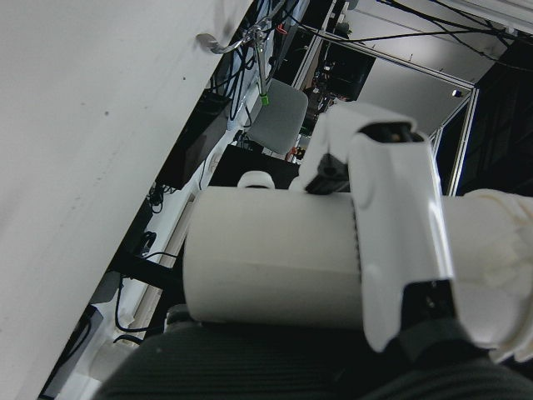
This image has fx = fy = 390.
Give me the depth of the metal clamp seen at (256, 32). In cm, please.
57.1

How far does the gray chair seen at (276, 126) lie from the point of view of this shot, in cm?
206.6

